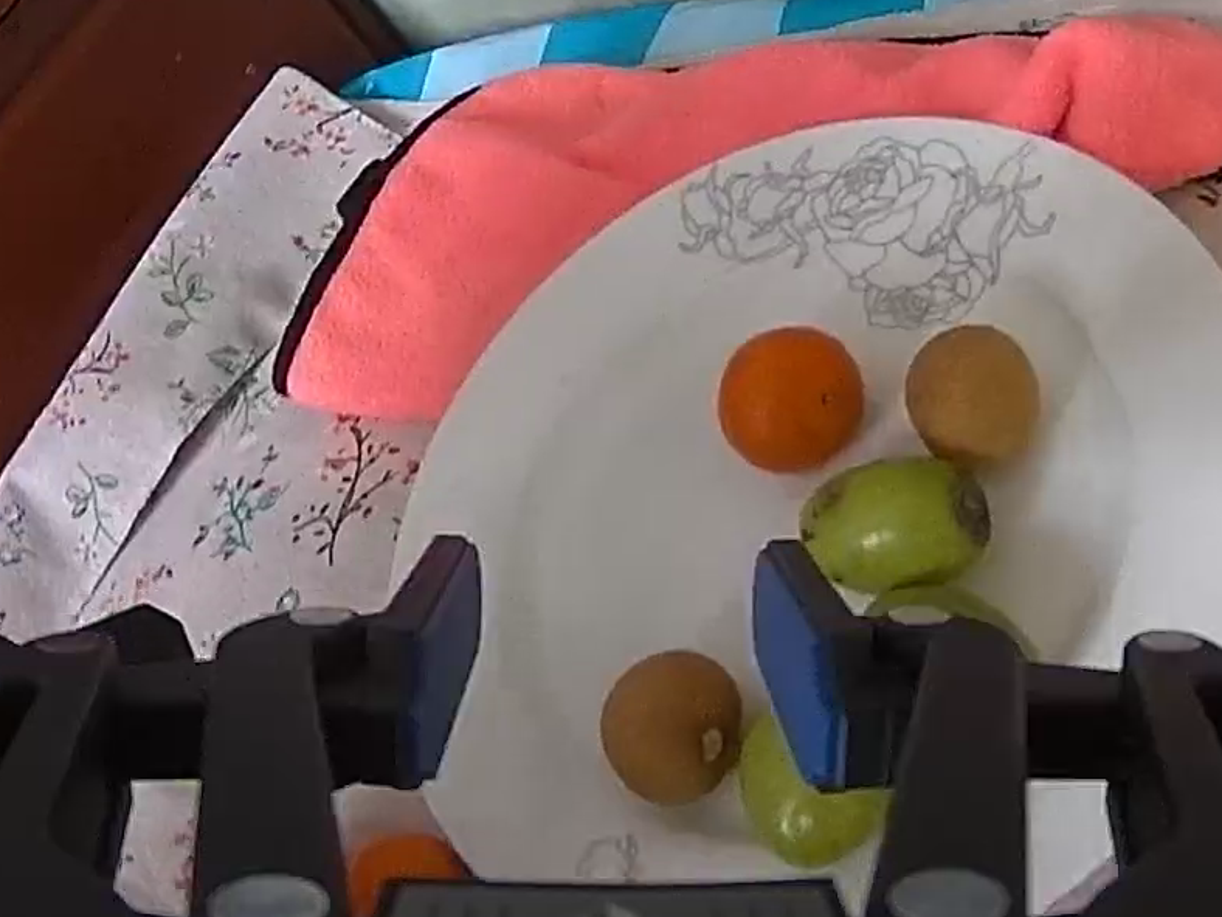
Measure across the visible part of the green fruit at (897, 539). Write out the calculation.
Physical span ≈ 2.5 cm
Edges: (884, 460), (906, 586)
Span in the image = √((906 - 884)² + (586 - 460)²) = 128 px
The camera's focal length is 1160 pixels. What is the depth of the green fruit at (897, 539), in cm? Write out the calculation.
Depth = focal length × physical span / span in the image = 1160 × 2.5 / 128 = 22.7 cm
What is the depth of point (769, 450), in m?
0.25
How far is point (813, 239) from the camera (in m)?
0.28
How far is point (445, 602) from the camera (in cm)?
11.2
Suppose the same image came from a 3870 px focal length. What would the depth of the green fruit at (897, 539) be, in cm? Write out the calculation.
Depth = focal length × physical span / span in the image = 3870 × 2.5 / 128 = 75.6 cm
